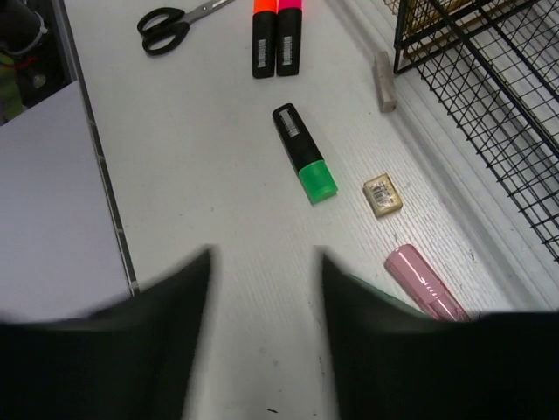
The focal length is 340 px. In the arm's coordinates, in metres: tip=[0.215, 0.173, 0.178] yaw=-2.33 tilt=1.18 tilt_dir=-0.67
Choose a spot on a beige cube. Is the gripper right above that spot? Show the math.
Beige cube: pixel (383, 193)
Spot straight below the gripper: (311, 284)
Gap right in the picture ≈ 0.065 m
Gap up in the picture ≈ 0.074 m
Picture right, in the arm's axes = (cos(yaw), sin(yaw)) = (cos(-2.33), sin(-2.33)) = (-0.688, -0.725)
Picture up, in the arm's axes = (-sin(yaw), cos(yaw)) = (0.725, -0.688)
Move = gap right * picture right + gap up * picture up = 0.065 * (-0.688, -0.725) + 0.074 * (0.725, -0.688) = (0.009, -0.098) m
Target = tip + move = (0.215, 0.173) + (0.009, -0.098) = (0.224, 0.075) m
Length of the move = sqrt(0.009^2 + (-0.098)^2) = 0.098 m
Lined up (within 0.02 m)? 0.098 >= 0.02, so no
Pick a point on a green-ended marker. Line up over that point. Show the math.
Green-ended marker: pixel (304, 163)
Spot straight below the gripper: (311, 284)
Gap right in the picture ≈ -0.004 m
Gap up in the picture ≈ 0.108 m
Picture right, in the arm's axes = (cos(yaw), sin(yaw)) = (cos(-2.33), sin(-2.33)) = (-0.688, -0.725)
Picture up, in the arm's axes = (-sin(yaw), cos(yaw)) = (0.725, -0.688)
Move = gap right * picture right + gap up * picture up = -0.004 * (-0.688, -0.725) + 0.108 * (0.725, -0.688) = (0.081, -0.071) m
Target = tip + move = (0.215, 0.173) + (0.081, -0.071) = (0.296, 0.102) m
Length of the move = sqrt(0.081^2 + (-0.071)^2) = 0.108 m
Lined up before the move (within 0.02 m)? 0.108 >= 0.02, so no
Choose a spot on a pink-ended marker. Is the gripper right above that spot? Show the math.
Pink-ended marker: pixel (289, 42)
Spot straight below the gripper: (311, 284)
Gap right in the picture ≈ -0.017 m
Gap up in the picture ≈ 0.244 m
Picture right, in the arm's axes = (cos(yaw), sin(yaw)) = (cos(-2.33), sin(-2.33)) = (-0.688, -0.725)
Picture up, in the arm's axes = (-sin(yaw), cos(yaw)) = (0.725, -0.688)
Move = gap right * picture right + gap up * picture up = -0.017 * (-0.688, -0.725) + 0.244 * (0.725, -0.688) = (0.189, -0.156) m
Target = tip + move = (0.215, 0.173) + (0.189, -0.156) = (0.404, 0.017) m
Length of the move = sqrt(0.189^2 + (-0.156)^2) = 0.245 m
Lined up (within 0.02 m)? 0.245 >= 0.02, so no
